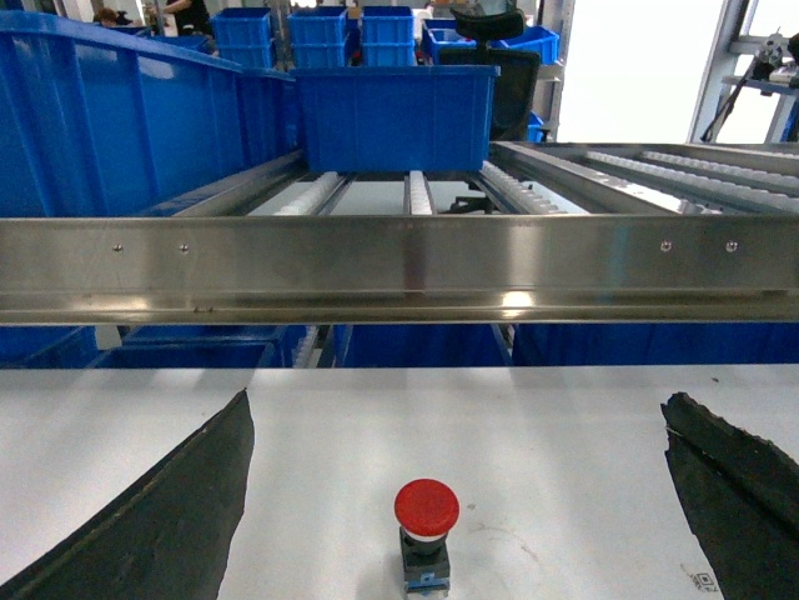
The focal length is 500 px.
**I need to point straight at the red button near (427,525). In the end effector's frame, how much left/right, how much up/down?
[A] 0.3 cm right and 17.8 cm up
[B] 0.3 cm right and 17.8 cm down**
B

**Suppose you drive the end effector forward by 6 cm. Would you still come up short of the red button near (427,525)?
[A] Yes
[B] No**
A

